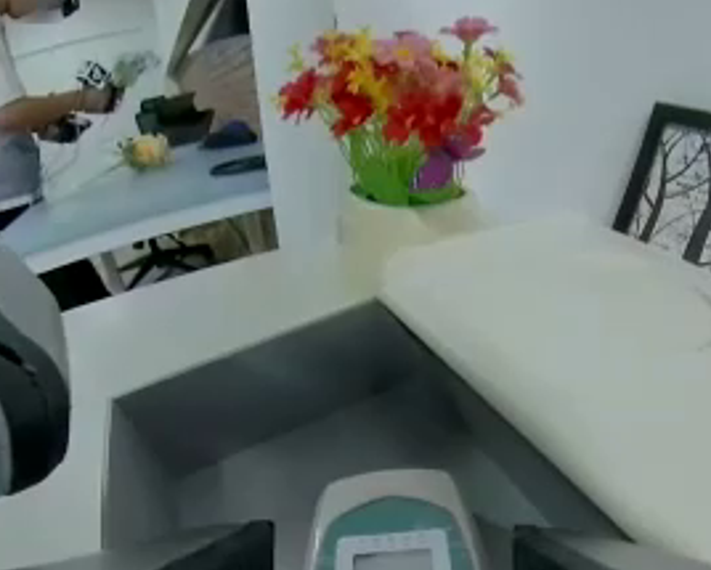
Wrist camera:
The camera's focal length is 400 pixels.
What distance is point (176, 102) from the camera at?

The z-distance from the camera to point (176, 102) is 260.7 cm.

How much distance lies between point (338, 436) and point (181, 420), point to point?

distance from point (338, 436) to point (181, 420) is roughly 7.2 cm

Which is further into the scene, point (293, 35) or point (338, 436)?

Out of point (293, 35) and point (338, 436), the one further from the camera is point (293, 35).

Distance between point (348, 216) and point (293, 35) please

distance from point (348, 216) to point (293, 35) is roughly 34.8 cm

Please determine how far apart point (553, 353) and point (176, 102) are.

The actual distance between point (553, 353) and point (176, 102) is close to 309.3 cm.

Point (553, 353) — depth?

The estimated depth of point (553, 353) from the camera is 12.3 cm.

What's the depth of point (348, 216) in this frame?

The range from the camera to point (348, 216) is 29.2 cm.

